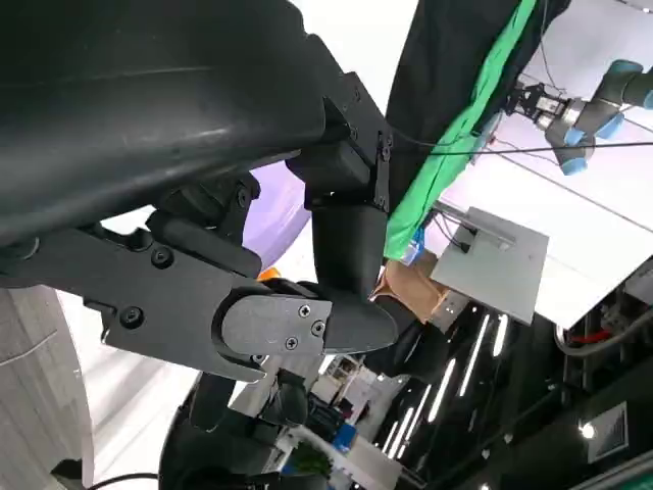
> Where along the depth axis is the spot at 552,331, counting from the camera? Answer in m. A rough figure will do.
4.7 m
> Estimate the distance between the camera and the spot at 430,369. Answer in m. A rough figure will do.
2.4 m
> Compute the depth of the spot at 626,237 in camera coordinates. Answer in m. A rough figure will do.
2.0 m
> what depth is the spot at 571,31 at
Answer in m. A rough figure will do.
1.8 m
> is the spot at 486,121 more distant from the lens than the spot at 458,240
no
